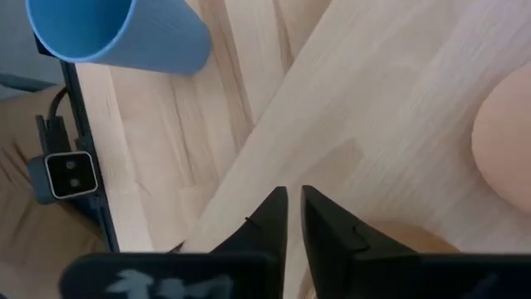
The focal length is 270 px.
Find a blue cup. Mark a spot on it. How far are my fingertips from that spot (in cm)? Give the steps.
Where the fingertips would meet: pixel (292, 196), depth ≈ 10.9 cm
Blue cup: pixel (146, 34), depth ≈ 15.9 cm
Forward = object depth - fingertip depth = 15.9 - 10.9 = 5.0 cm
Right of the fingertips ≈ -8.2 cm
Down from the fingertips ≈ -8.8 cm
Straight-line distance = √(forward² + right² + down²) = √(5.0² + (-8.2)² + (-8.8)²) = 13.0 cm
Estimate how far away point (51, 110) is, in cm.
27.0
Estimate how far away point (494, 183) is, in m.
0.149
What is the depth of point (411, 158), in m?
0.161
